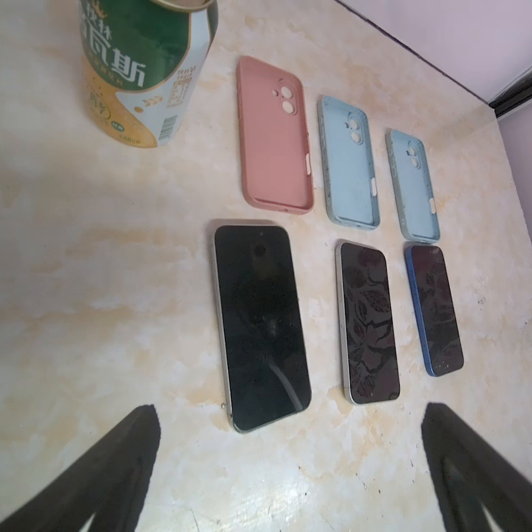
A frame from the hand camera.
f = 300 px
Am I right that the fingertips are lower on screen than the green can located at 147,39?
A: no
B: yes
B
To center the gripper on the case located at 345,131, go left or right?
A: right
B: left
A
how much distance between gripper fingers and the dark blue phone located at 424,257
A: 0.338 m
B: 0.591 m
A
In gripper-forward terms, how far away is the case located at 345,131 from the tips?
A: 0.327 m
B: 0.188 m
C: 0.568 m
A
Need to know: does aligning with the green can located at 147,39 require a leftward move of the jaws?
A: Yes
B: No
A
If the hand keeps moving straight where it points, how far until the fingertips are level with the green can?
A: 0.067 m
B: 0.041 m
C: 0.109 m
C
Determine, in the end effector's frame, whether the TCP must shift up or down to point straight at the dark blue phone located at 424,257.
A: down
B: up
A
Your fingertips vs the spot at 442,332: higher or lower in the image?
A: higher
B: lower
B
